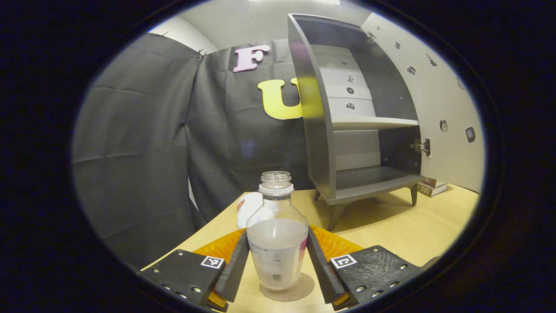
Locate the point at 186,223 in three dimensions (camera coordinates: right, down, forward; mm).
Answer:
(-551, 452, 628)

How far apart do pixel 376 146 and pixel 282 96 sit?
1.961 feet

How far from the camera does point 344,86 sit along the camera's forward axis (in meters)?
0.544

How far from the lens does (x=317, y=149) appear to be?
405 mm

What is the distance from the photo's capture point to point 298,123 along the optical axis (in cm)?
72.0

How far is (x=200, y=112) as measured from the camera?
30.12 inches

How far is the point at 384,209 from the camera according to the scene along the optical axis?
0.368 meters

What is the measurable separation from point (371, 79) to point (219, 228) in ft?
3.327

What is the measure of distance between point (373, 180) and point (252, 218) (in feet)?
1.341

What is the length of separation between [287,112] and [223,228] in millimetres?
692

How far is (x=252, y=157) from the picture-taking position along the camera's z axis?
76.4 cm

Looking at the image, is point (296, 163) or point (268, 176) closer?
point (268, 176)

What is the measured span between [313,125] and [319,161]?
13.4 centimetres

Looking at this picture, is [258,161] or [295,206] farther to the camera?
[258,161]

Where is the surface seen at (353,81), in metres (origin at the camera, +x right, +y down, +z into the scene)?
(0.400, -0.458, 0.538)

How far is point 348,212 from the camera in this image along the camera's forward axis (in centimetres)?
42.6

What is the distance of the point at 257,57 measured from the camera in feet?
2.575

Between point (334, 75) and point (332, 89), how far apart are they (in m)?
0.107

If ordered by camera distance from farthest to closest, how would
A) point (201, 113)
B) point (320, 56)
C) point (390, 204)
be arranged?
point (201, 113) > point (320, 56) > point (390, 204)

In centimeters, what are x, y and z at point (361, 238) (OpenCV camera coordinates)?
(23.6, 25.4, 27.0)

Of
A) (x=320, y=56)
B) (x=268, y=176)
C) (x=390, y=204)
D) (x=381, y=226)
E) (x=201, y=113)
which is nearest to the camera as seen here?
(x=268, y=176)

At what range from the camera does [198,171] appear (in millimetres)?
774
